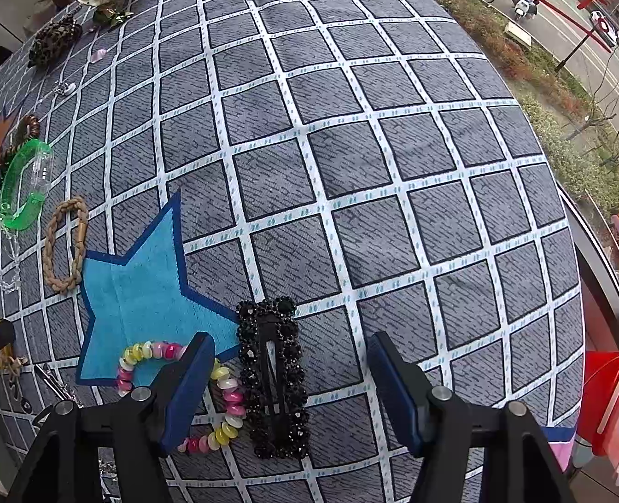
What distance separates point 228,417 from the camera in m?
0.113

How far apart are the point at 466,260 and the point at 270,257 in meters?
0.098

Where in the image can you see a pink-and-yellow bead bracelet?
[224, 406]

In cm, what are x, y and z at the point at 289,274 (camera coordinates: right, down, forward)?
(-0.9, 1.0, 13.0)

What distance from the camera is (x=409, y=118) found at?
139 mm

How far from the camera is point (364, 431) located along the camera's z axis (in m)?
0.117

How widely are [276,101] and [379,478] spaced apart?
0.708 ft

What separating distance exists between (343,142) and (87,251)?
16.1cm

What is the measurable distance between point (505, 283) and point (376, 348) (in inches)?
3.30

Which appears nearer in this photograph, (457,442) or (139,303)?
(457,442)

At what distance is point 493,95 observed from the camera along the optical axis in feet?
0.459

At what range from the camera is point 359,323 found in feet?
0.414

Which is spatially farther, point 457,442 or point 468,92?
point 468,92

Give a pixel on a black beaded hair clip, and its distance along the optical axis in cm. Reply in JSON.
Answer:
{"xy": [275, 379], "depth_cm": 11.7}

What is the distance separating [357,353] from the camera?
124 millimetres

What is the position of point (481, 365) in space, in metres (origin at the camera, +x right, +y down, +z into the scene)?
(0.092, 0.058, 0.121)

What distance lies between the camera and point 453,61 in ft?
0.475

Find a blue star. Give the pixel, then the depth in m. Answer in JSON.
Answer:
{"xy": [145, 292], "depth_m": 0.130}

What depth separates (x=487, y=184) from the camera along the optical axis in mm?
133
